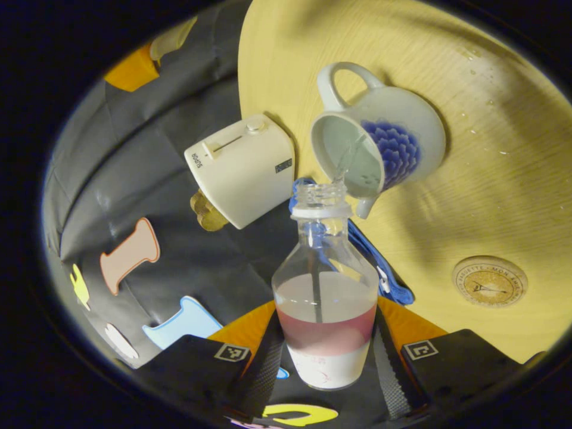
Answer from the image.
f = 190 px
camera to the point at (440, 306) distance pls 21.2 centimeters
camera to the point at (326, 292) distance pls 8.6 centimeters
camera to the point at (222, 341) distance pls 7.8 centimeters
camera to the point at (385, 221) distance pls 22.9 centimeters
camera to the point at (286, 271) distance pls 10.2 centimeters
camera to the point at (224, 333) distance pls 8.7 centimeters
